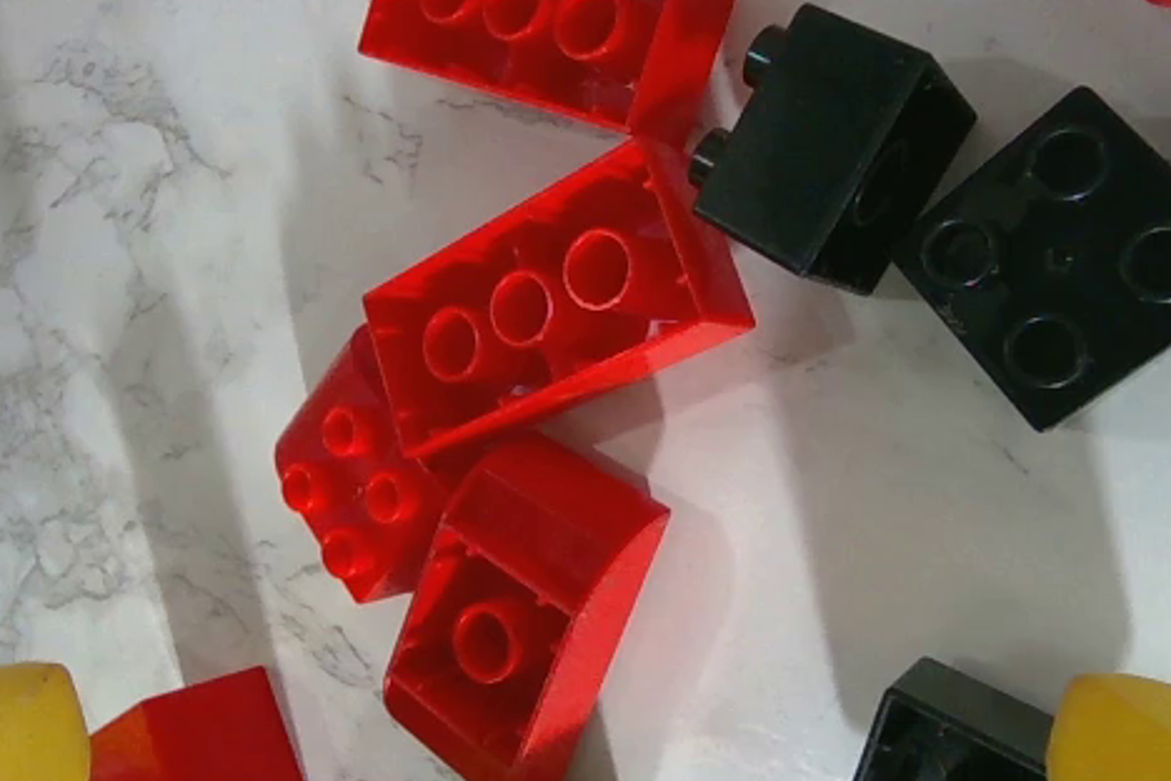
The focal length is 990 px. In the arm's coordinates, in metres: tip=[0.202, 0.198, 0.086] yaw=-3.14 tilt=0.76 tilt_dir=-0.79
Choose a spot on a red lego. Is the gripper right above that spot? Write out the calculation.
Red lego: pixel (589, 18)
Going straight down, the gripper lands at: (835, 601)
Gap right in the picture ≈ -0.032 m
Gap up in the picture ≈ 0.094 m
Picture right, in the arm's axes = (cos(yaw), sin(yaw)) = (cos(-3.14), sin(-3.14)) = (-1.000, -0.002)
Picture up, in the arm's axes = (-sin(yaw), cos(yaw)) = (0.002, -1.000)
Move = gap right × picture right + gap up × picture up = -0.032 × (-1.000, -0.002) + 0.094 × (0.002, -1.000) = (0.032, -0.094) m
New position = tip + move = (0.202, 0.198) + (0.032, -0.094) = (0.234, 0.104) m
Distance to move = √(0.032² + (-0.094)²) = 0.099 m
Lined up (within 0.02 m)? 0.099 ≥ 0.02, so no
